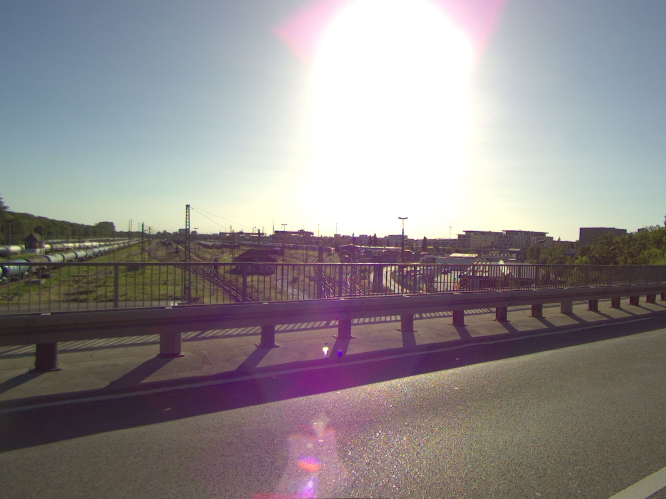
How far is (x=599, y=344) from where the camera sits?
22.5 ft

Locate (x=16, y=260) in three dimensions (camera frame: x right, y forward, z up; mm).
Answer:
(-5134, 6913, -181)

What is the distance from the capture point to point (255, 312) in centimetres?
580

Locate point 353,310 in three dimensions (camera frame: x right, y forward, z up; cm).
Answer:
(33, 656, -93)

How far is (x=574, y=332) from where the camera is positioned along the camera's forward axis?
791 centimetres

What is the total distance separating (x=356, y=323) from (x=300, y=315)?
68.8 inches

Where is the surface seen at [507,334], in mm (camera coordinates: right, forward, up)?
(3242, 7434, -1524)

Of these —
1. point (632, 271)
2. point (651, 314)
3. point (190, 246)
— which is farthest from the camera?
point (190, 246)

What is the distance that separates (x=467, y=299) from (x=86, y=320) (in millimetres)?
6228

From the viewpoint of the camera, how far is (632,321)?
30.7 feet

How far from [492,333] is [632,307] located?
6529 millimetres

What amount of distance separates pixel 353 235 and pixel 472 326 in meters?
61.9

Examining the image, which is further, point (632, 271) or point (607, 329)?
point (632, 271)

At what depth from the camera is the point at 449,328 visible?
7.47 meters

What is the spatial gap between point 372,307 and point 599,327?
542cm

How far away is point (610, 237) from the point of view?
7602 centimetres

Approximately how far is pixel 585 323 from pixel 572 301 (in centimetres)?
313

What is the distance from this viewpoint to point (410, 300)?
7173 mm

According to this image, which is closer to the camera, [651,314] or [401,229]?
[651,314]

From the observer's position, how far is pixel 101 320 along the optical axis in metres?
4.95

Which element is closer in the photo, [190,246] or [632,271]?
[632,271]

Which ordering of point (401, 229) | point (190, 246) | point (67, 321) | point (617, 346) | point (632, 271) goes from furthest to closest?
point (190, 246) → point (401, 229) → point (632, 271) → point (617, 346) → point (67, 321)

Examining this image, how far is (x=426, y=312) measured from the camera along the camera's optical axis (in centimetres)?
886
